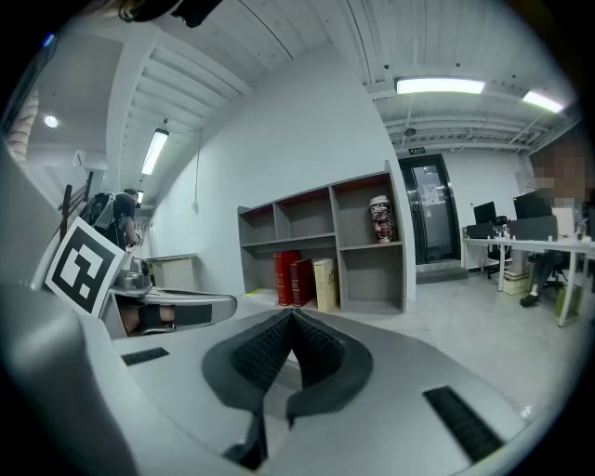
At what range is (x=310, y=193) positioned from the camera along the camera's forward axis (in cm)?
64.7

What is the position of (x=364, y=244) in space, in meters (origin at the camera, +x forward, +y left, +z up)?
(0.625, -0.323, -0.025)

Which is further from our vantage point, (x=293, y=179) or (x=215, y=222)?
(x=215, y=222)

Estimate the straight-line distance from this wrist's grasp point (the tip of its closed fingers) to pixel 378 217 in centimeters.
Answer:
56.0

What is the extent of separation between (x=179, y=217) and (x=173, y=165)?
151.0 centimetres

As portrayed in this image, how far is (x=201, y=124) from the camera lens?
150.7cm

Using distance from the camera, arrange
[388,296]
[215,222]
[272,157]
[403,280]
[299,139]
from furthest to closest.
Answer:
[215,222] → [272,157] → [299,139] → [388,296] → [403,280]

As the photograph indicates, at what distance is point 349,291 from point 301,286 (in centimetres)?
24.3

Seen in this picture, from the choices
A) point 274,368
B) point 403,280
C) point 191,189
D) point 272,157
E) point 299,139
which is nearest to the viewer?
point 274,368

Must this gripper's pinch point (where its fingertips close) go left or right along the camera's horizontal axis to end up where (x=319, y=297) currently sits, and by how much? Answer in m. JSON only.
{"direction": "right", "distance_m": 0.105}

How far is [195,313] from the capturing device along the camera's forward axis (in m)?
0.10

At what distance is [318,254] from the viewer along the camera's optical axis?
75.4 cm

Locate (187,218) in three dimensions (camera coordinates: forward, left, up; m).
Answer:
(1.617, 1.485, 0.270)

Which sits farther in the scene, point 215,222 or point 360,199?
point 215,222

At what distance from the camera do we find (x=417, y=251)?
264.2 centimetres

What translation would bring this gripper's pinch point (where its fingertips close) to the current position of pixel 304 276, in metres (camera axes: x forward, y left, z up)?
(0.589, -0.046, -0.139)

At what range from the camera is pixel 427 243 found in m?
2.52

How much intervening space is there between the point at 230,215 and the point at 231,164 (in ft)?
1.60

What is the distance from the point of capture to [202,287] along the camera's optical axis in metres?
1.42

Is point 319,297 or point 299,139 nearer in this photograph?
point 319,297

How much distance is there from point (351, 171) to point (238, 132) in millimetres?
1175

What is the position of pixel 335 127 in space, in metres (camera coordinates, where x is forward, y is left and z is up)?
(0.686, -0.227, 0.655)

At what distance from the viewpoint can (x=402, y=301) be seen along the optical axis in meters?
0.46

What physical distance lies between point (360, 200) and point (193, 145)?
2524mm

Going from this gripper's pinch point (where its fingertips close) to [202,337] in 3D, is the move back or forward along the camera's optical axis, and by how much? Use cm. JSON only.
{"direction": "back", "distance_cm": 4.7}

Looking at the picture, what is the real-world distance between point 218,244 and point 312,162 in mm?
1068

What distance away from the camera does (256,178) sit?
974 millimetres
